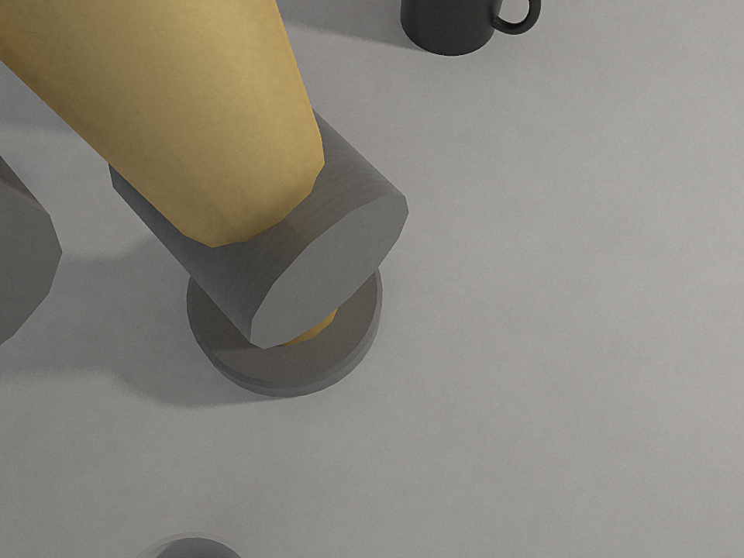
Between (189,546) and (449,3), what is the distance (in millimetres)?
451

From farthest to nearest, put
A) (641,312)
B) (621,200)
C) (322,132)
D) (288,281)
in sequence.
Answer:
(621,200)
(641,312)
(322,132)
(288,281)

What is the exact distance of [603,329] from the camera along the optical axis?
51.2 centimetres

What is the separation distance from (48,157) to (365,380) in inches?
12.80

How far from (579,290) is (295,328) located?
261 mm

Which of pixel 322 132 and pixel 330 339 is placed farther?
pixel 330 339

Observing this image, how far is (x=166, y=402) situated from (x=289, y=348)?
102 millimetres

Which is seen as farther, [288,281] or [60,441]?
[60,441]

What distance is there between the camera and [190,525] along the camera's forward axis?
45.1 centimetres

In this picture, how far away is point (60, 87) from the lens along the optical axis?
18.2 cm

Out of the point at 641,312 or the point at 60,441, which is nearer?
the point at 60,441

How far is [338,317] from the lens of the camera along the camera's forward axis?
1.554ft

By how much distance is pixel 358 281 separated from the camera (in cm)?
38.4

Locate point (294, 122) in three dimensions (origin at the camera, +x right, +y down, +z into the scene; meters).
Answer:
(-0.030, -0.060, 0.256)

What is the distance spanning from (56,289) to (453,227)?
314mm

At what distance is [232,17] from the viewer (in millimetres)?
185

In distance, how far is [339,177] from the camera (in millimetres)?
309

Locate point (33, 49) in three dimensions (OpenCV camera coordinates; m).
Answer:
(-0.084, -0.057, 0.165)

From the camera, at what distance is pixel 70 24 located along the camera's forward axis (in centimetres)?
15.5

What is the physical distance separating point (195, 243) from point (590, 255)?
34.0cm

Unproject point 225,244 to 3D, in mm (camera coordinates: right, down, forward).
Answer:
(-67, -16, 305)

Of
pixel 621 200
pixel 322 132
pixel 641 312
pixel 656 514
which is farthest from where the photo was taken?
pixel 621 200

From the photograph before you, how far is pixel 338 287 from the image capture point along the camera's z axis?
1.195 feet
